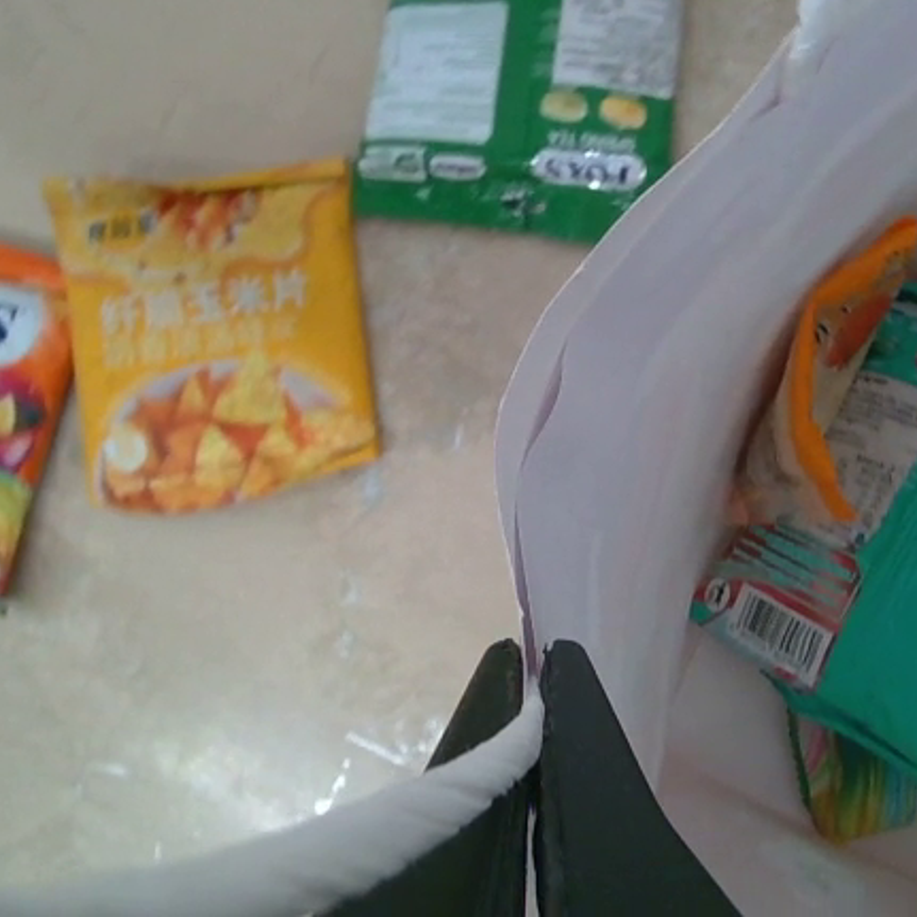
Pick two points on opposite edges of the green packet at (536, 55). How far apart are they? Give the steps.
Real size ≈ 12.5 cm
Opposite edges: (383, 35), (678, 75)
Size in pixels = √((678 − 383)² + (75 − 35)²) = 298 px
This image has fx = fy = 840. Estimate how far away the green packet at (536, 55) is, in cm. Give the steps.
Distance from the camera = focal length × real size / size in pixels = 840 × 12.5 / 298 = 35.2 cm
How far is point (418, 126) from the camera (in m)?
0.342
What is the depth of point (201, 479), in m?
0.353
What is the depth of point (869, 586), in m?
0.246
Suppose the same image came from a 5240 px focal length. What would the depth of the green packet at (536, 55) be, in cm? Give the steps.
Distance from the camera = focal length × real size / size in pixels = 5240 × 12.5 / 298 = 219.8 cm
